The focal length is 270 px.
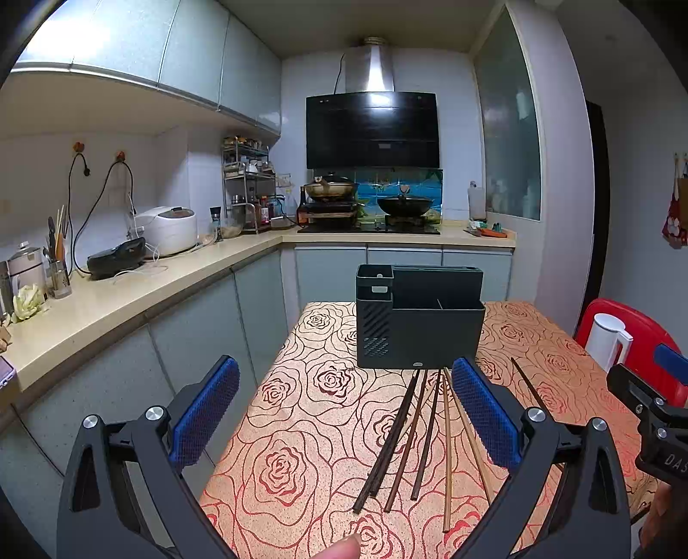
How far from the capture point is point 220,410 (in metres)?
0.089

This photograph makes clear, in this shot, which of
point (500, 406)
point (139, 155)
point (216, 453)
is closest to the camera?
point (500, 406)

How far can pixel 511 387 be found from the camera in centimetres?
34.8

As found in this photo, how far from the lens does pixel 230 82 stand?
38.50 inches

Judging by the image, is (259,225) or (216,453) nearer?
(216,453)

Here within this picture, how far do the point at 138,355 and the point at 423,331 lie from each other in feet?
2.059

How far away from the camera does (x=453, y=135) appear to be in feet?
4.865

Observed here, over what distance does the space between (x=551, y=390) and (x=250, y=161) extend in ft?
5.805

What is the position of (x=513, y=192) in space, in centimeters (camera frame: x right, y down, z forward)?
(88.8, -48.4, 112.0)

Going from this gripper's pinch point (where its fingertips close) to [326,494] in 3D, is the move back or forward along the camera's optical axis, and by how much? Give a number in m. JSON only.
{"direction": "forward", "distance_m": 0.086}

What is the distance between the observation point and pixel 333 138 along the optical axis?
1523 mm

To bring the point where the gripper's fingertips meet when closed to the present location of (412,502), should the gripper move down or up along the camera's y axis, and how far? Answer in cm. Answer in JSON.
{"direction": "down", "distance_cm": 18.9}

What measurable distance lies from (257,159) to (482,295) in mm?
1588

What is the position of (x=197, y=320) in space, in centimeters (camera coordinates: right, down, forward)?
(-44.7, 10.7, 72.2)

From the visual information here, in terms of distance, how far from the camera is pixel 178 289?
626 mm

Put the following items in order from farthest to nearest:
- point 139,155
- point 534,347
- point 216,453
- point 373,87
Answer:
point 373,87
point 139,155
point 216,453
point 534,347

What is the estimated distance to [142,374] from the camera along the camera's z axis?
0.480m

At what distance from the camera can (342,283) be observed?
135.3 centimetres

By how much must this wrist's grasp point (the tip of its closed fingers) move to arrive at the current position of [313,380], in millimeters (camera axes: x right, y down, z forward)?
(-49, 122, 284)

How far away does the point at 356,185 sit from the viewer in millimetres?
1495

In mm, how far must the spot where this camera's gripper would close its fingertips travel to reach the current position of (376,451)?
223

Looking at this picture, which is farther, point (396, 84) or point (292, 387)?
point (396, 84)

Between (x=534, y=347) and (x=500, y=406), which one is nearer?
(x=500, y=406)

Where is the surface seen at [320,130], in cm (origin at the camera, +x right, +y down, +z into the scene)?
(-15.1, -100.5, 151.6)

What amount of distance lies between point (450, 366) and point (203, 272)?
71.5 cm

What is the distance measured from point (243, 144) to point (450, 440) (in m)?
1.650

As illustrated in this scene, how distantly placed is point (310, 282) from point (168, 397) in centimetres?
93.2
